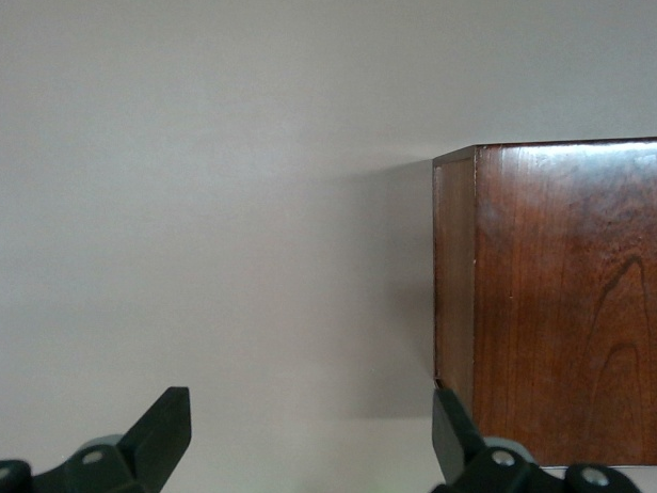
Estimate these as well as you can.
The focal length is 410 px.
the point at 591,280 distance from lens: 0.40 meters.
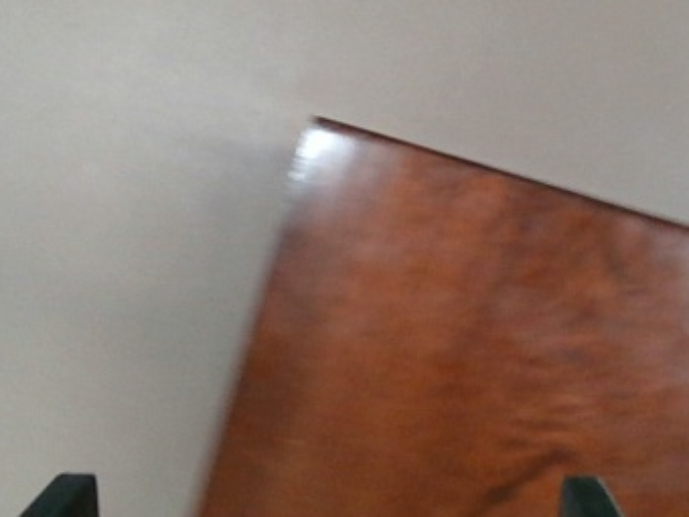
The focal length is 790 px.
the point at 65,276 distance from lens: 0.63 meters.
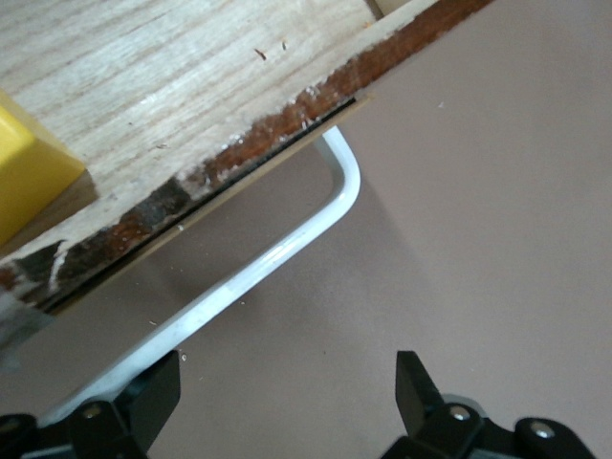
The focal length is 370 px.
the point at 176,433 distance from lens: 0.26 meters.
